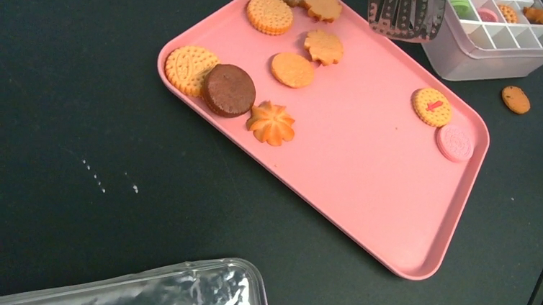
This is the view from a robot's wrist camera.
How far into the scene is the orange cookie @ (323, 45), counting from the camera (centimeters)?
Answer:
~32.4 cm
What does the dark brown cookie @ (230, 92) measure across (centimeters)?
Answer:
~4.2 cm
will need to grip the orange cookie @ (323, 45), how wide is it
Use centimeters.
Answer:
~4.1 cm
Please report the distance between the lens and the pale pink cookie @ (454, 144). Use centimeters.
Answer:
~33.7 cm
